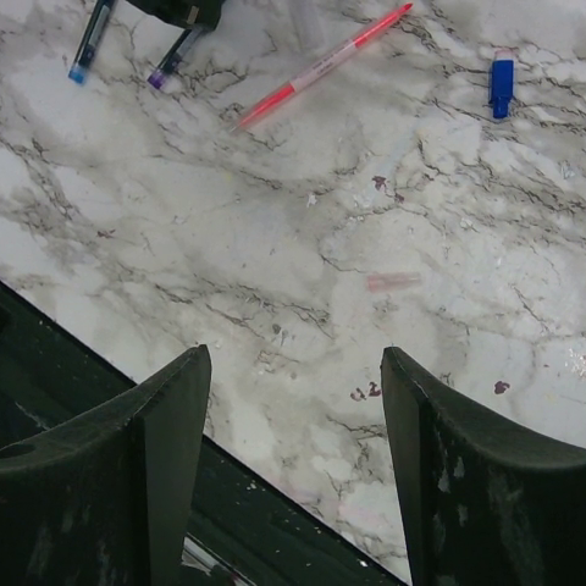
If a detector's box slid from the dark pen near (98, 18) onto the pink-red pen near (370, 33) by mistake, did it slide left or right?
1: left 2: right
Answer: 2
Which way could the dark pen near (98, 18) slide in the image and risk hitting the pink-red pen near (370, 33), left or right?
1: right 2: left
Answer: 1
